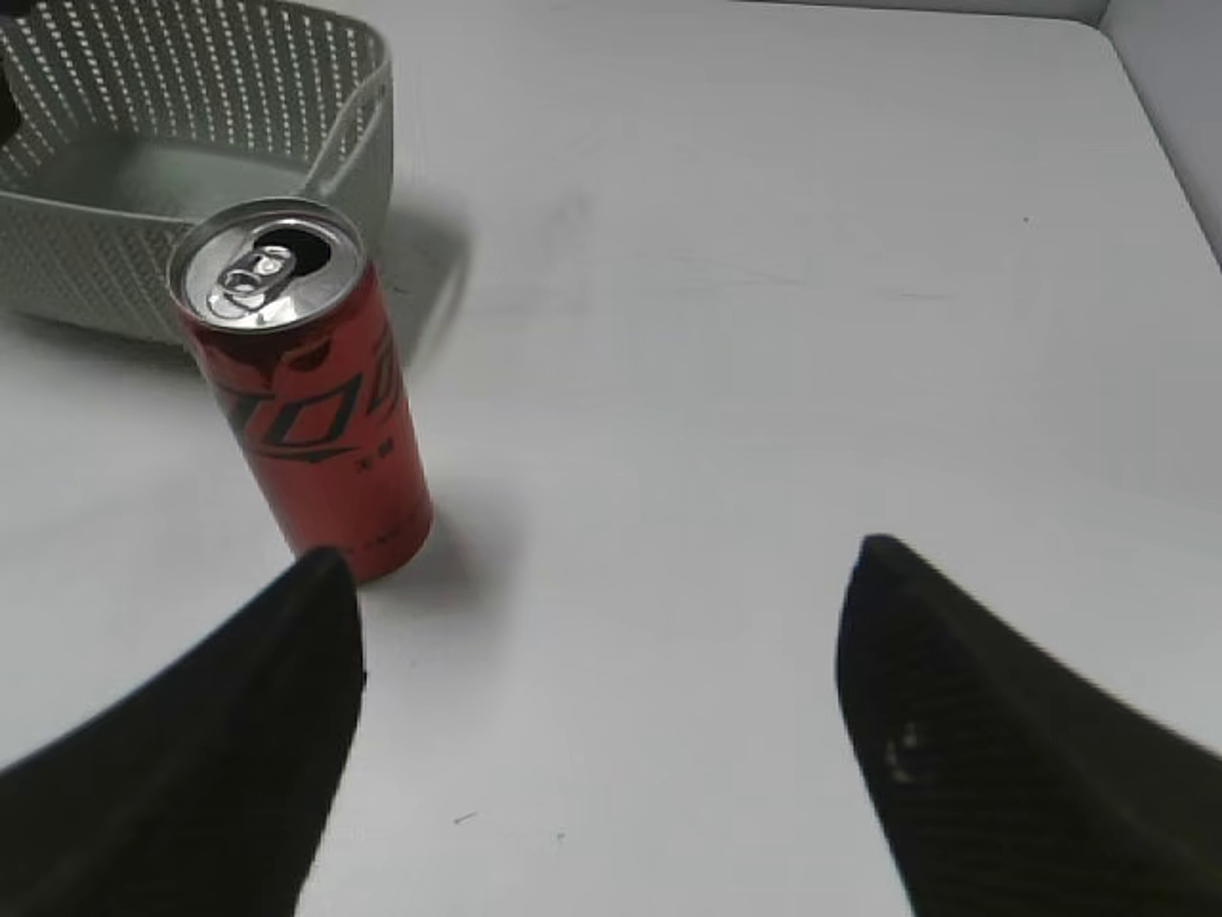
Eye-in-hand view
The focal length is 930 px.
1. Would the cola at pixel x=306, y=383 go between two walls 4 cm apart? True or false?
false
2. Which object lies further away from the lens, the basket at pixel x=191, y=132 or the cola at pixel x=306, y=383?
the basket
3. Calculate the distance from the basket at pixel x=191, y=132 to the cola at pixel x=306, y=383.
30 cm
